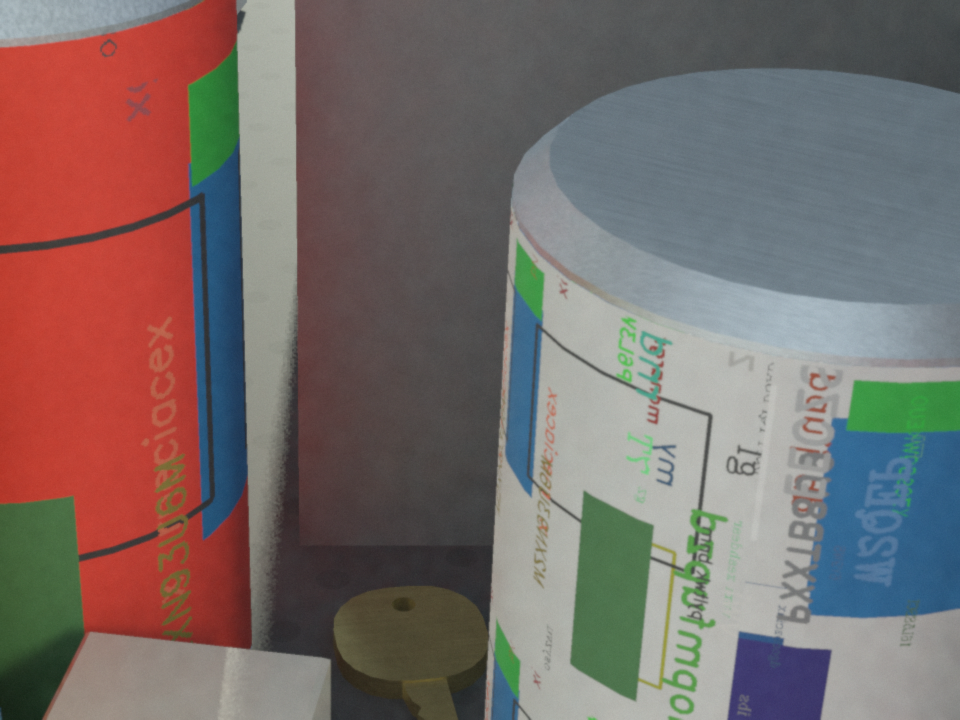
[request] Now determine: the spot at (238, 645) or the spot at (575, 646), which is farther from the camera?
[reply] the spot at (238, 645)
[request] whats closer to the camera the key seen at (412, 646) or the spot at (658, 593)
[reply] the spot at (658, 593)
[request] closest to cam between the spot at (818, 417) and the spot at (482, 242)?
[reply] the spot at (818, 417)
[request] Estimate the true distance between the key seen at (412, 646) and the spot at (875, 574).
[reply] about 4.9 inches
